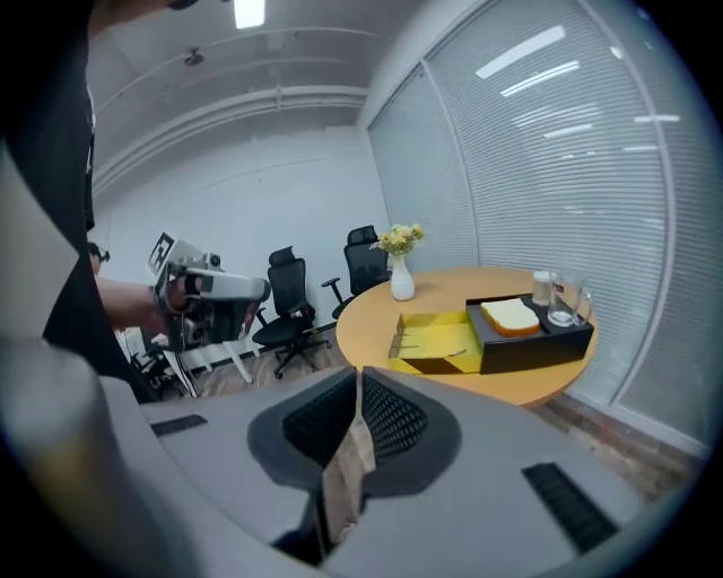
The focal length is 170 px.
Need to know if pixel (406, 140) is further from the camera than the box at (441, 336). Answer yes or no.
Yes.
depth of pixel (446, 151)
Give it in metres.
0.942 m.
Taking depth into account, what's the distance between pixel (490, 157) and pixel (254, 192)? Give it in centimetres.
219.4 cm.
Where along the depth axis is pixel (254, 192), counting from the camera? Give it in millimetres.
1606 mm.
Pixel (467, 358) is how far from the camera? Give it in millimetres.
292 mm.
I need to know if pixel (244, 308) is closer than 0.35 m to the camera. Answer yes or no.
Yes.
